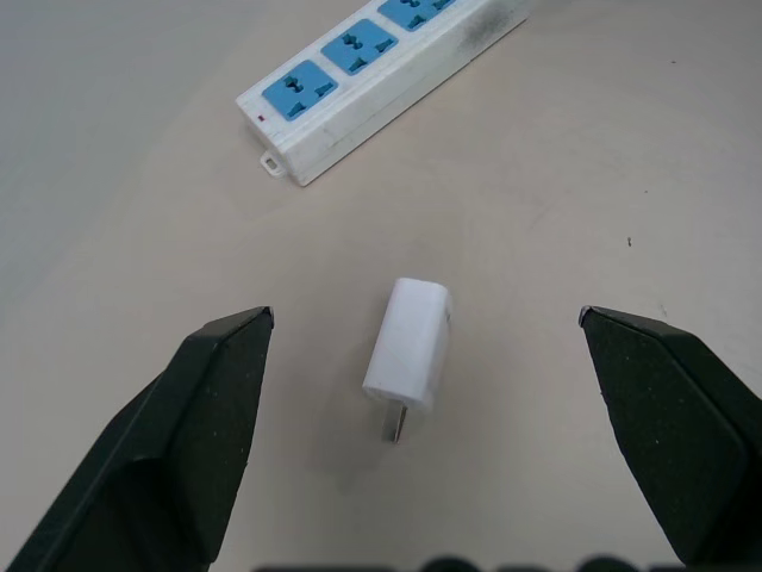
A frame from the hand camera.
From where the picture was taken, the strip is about 9.6 inches away.
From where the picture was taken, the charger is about 6.7 inches away.
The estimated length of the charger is 2.6 inches.
